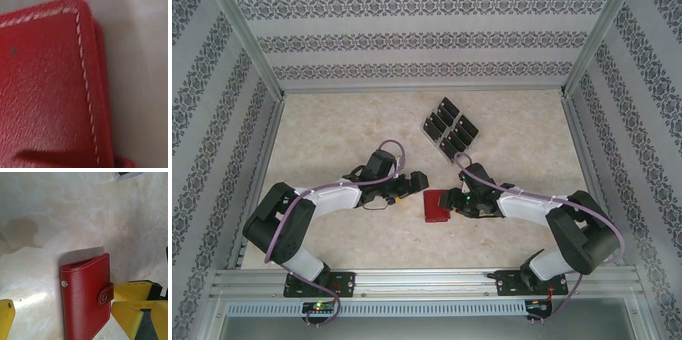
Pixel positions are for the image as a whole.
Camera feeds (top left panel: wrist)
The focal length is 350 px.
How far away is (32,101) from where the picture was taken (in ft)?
0.314

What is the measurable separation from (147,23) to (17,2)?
4.8 cm

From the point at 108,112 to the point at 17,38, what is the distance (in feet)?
0.106

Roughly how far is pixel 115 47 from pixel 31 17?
2.4 cm

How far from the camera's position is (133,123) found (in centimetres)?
9.7

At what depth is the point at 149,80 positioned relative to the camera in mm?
92

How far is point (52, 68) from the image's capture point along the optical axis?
9.0cm

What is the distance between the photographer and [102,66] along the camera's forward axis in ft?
0.310

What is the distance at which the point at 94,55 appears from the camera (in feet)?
0.282

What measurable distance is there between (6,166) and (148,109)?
0.156 ft

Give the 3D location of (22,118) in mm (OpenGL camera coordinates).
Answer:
(-18, -10, -99)

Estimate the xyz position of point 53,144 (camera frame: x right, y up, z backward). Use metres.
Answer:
(-0.008, -0.017, -0.094)

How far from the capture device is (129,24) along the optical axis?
9.3 centimetres

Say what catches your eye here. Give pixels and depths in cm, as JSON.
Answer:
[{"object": "card holder", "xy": [22, 154], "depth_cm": 10.2}]

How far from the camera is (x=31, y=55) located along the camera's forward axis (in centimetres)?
9.3
